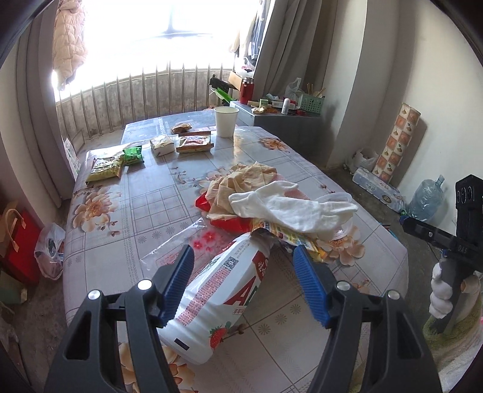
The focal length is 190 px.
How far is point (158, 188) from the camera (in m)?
0.35
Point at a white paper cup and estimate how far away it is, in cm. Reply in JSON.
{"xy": [226, 121], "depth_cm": 49.5}
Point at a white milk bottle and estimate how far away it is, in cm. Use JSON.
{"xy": [217, 299], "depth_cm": 15.7}
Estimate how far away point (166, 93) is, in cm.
168.4
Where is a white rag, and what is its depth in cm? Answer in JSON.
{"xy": [289, 211], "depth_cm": 25.0}
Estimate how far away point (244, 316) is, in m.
0.20
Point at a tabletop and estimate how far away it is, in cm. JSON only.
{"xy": [168, 211], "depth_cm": 30.8}
